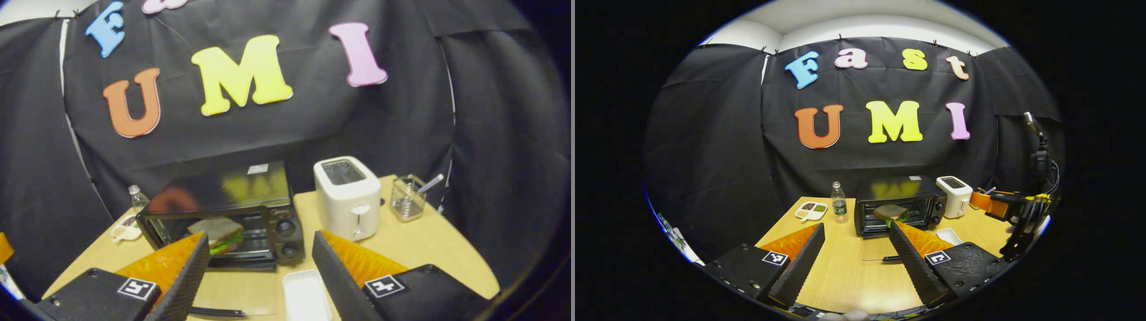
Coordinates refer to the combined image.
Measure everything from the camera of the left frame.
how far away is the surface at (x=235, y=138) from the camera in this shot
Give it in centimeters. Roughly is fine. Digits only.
75
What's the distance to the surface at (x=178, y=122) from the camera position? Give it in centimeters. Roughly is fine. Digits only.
72
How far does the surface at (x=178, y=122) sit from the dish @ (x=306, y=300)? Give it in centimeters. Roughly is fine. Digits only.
77
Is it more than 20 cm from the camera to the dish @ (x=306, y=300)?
Yes
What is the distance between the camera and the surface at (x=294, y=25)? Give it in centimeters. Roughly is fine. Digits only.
64
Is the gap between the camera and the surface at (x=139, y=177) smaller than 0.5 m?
No
